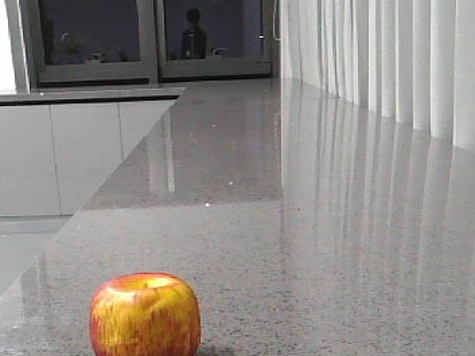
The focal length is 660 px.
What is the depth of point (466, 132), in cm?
130.4
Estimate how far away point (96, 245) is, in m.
0.76
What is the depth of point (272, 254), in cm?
69.2
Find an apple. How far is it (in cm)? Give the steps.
Pixel: (144, 327)
Edge pixels: (89, 329), (201, 329)
Span in the image = 201 - 89 = 112 px
Physical span ≈ 7.1 cm
Depth = focal length * physical span / span in the image = 660 * 7.1 / 112 = 41.8 cm
